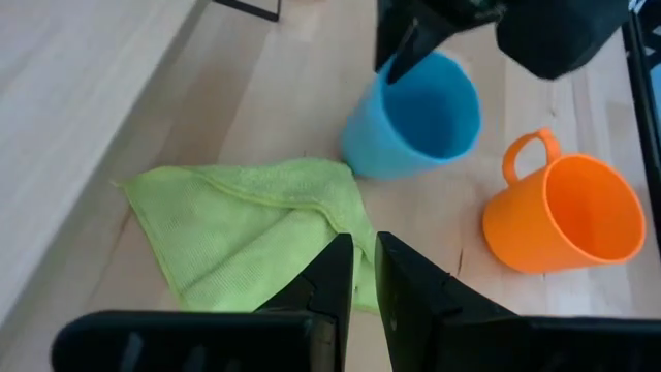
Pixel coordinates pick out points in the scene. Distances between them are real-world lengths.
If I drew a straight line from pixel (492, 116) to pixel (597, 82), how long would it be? 188 mm
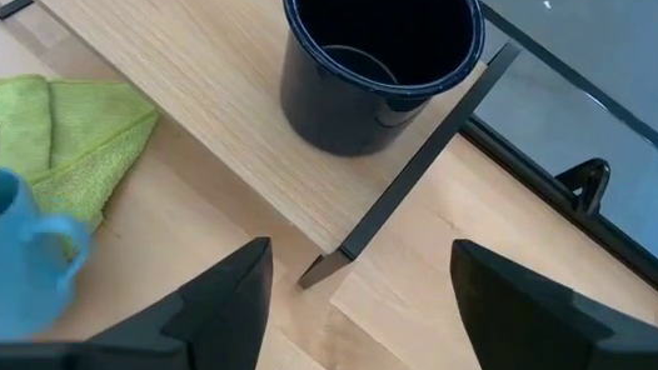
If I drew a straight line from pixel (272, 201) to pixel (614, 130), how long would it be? 1862 mm
